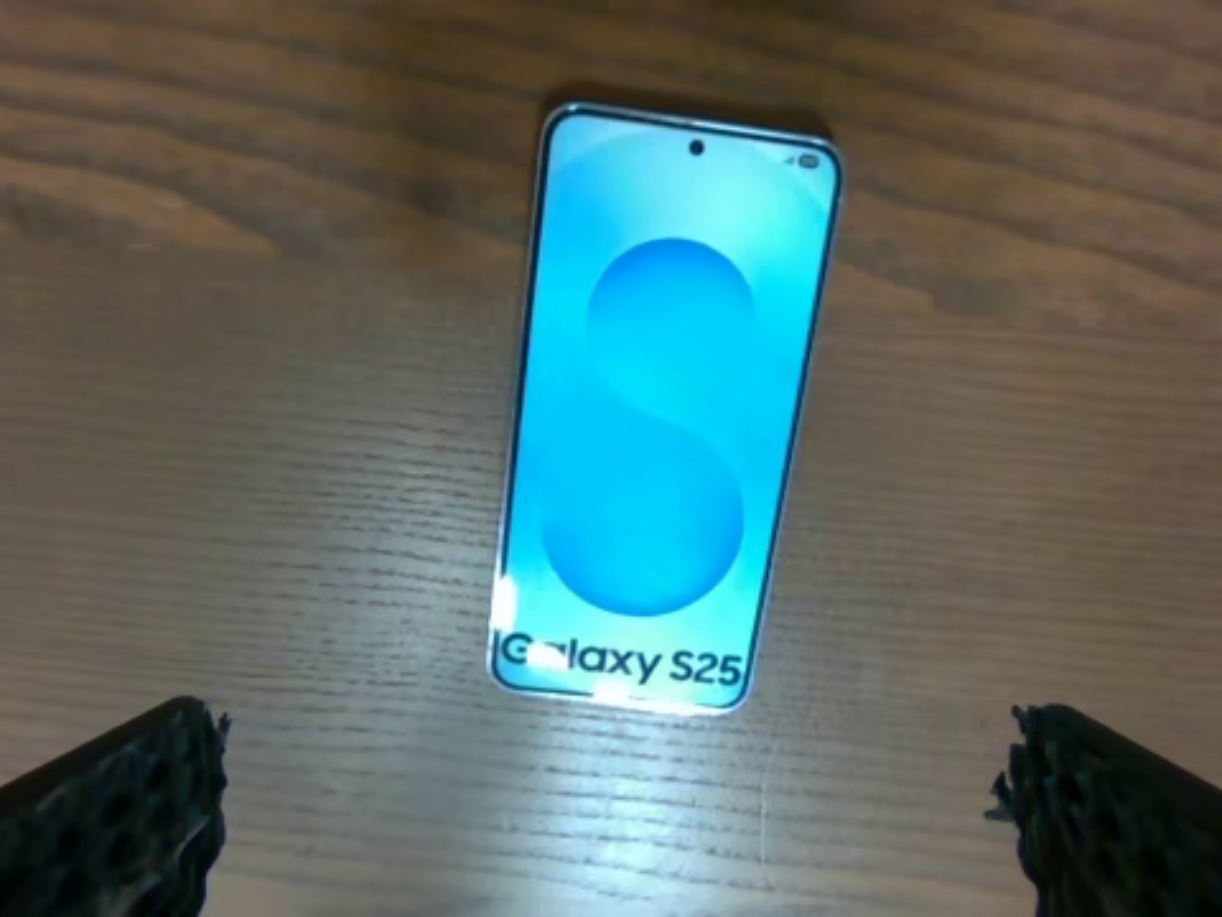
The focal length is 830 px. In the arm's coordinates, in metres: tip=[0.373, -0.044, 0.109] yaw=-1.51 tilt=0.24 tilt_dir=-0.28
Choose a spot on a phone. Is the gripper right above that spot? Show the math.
Phone: pixel (686, 202)
Where the gripper would land: (575, 490)
Error right in the image ≈ 0.025 m
Error up in the image ≈ 0.069 m
Image right, in the arm's axes = (cos(yaw), sin(yaw)) = (cos(-1.51), sin(-1.51)) = (0.061, -0.998)
Image up, in the arm's axes = (-sin(yaw), cos(yaw)) = (0.998, 0.061)
Move = error right × image right + error up × image up = 0.025 × (0.061, -0.998) + 0.069 × (0.998, 0.061) = (0.070, -0.021) m
Goal = tip + move = (0.373, -0.044) + (0.070, -0.021) = (0.443, -0.065) m
Distance to move = √(0.070² + (-0.021)²) = 0.073 m
Lined up (within 0.02 m)? 0.073 ≥ 0.02, so no
